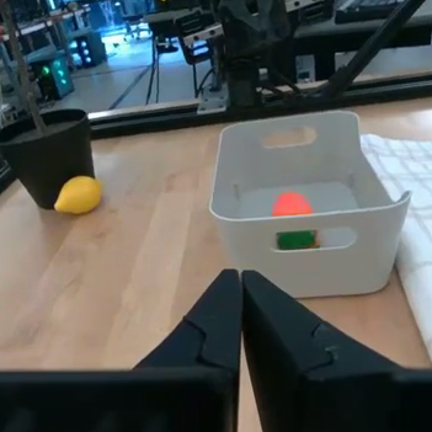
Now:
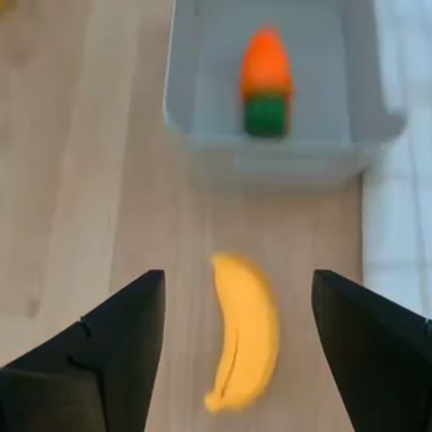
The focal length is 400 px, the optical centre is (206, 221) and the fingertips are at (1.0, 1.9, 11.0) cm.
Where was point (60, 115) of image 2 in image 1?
[125, 266]
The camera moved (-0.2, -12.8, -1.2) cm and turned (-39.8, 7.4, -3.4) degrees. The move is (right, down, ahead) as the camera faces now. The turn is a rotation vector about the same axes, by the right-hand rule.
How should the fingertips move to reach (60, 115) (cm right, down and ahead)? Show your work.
Match in image 1: (125, 266)
Lens distortion: small
Without the rotation = (125, 266) rotated by (39.8, -7.4, 3.4) degrees = (52, -56)
Shift in y = -56 - 115 = -171 px
Pixels from centre = -56 - 221 = -277 px
Depth = (focal length · move down - pixels from centre · move ahead) / shift = (400 · (-12.8) - (-277) · (-1.2)) / (-171) = (-5120 - 332.4) / (-171) = -5452.4 / (-171) = 31.9 cm
Right of the camera ≈ -11.7 cm
Down from the camera ≈ -8.6 cm
From the fingertips = (right, down, depth) - fingertips = (-11.7, -8.6, 31.9) - (1.0, 1.9, 11.0) = (-12.7, -10.5, 20.9) cm
Would the fingertips close on that exact spot? no
